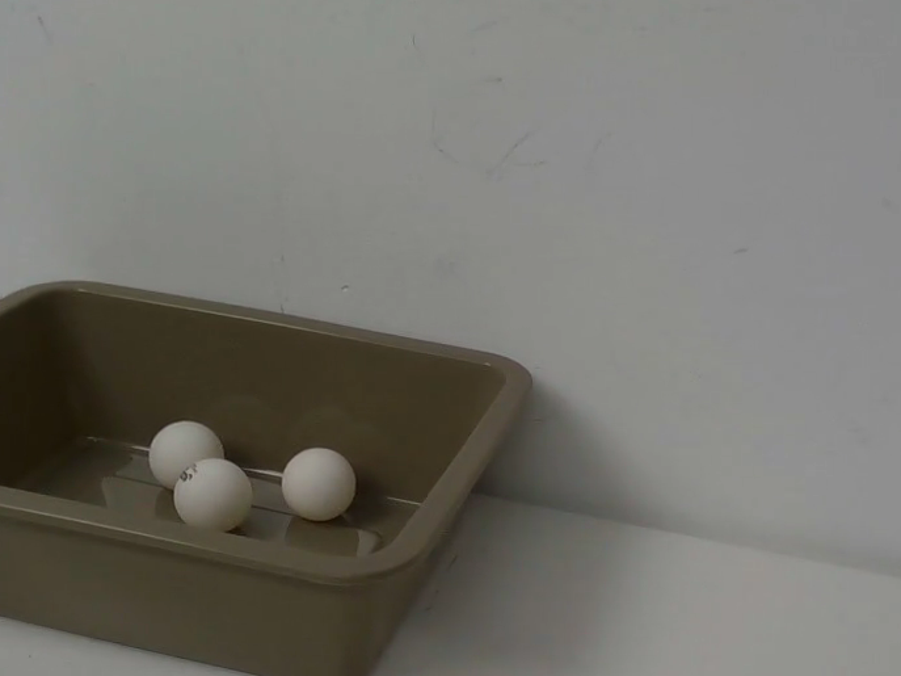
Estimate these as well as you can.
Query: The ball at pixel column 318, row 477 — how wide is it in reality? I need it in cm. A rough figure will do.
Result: 4 cm
